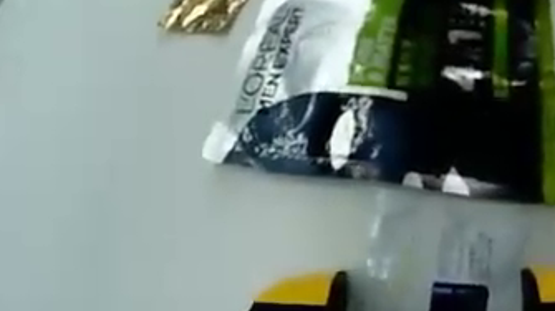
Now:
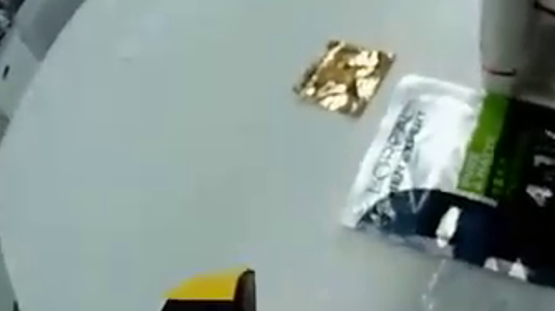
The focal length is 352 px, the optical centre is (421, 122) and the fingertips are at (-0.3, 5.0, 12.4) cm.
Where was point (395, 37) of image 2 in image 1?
out of view
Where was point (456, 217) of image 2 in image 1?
[352, 123]
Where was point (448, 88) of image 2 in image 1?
out of view
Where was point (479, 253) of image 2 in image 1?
[393, 168]
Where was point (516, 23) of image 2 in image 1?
out of view
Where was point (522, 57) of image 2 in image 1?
out of view
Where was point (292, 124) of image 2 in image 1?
[157, 61]
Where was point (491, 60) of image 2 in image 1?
out of view
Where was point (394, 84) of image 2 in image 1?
out of view
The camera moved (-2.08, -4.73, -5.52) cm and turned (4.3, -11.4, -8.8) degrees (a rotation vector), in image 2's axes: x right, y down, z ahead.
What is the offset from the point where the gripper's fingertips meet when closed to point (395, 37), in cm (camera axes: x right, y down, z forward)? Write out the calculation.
Same point in image 1: out of view, so can't triangulate
Estimated depth: about 28.7 cm
Right of the camera: about -2.2 cm
Down from the camera: about -7.1 cm
From the fingertips = (right, down, depth) - fingertips = (-2.2, -7.1, 28.7) - (-0.3, 5.0, 12.4) = (-1.9, -12.1, 16.3) cm
Between the fingers? no
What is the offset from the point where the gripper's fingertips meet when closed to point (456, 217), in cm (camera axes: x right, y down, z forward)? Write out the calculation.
Same point in image 1: (352, 123)
Lens distortion: small
With the camera's turn undone = (352, 123) rotated by (-4.3, 11.4, 8.8) degrees = (421, 144)
Parallax in y = 144 - 217 = -73 px
Pixels from centre = 144 - 122 = 22 px
Depth = (focal length * move down - pixels from centre * move ahead) / parallax = (352 * (-4.73) - 22 * (-5.52)) / (-73) = (-1664.96 - (-121.44)) / (-73) = -1543.52 / (-73) = 21.1 cm
Right of the camera = (x - centre x) * depth / focal length = (456 - 421) * 21.1 / 352 = 2.1 cm
Down from the camera = (y - centre y) * depth / focal length = (217 - 122) * 21.1 / 352 = 5.7 cm
From the fingertips = (right, down, depth) - fingertips = (2.1, 5.7, 21.1) - (-0.3, 5.0, 12.4) = (2.4, 0.7, 8.7) cm
Between the fingers? no
